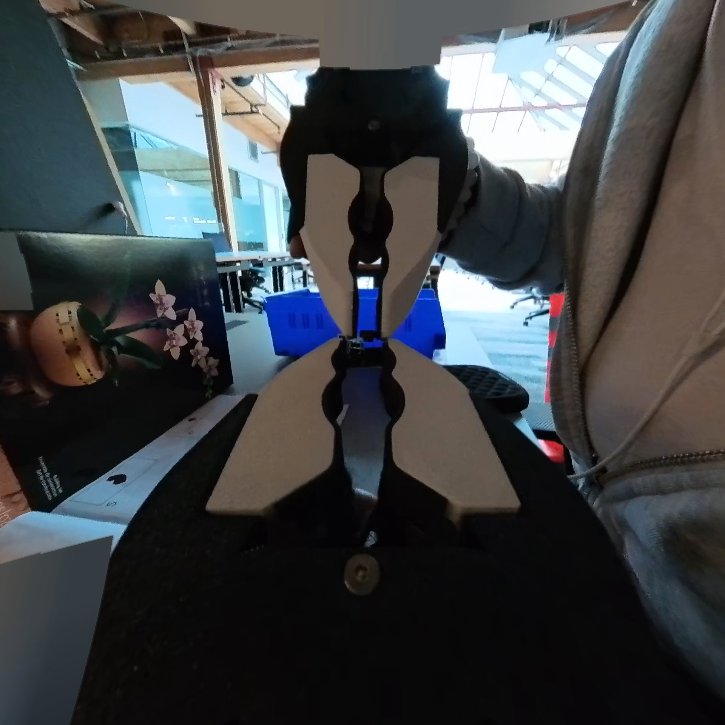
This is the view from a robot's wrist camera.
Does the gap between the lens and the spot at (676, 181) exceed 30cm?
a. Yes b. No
b. No
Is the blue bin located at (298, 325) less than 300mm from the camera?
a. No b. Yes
a. No
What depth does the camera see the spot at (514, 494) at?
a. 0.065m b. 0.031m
a. 0.065m
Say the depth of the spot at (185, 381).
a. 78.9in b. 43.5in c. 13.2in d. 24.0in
c. 13.2in
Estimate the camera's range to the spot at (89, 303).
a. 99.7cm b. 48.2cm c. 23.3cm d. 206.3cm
c. 23.3cm
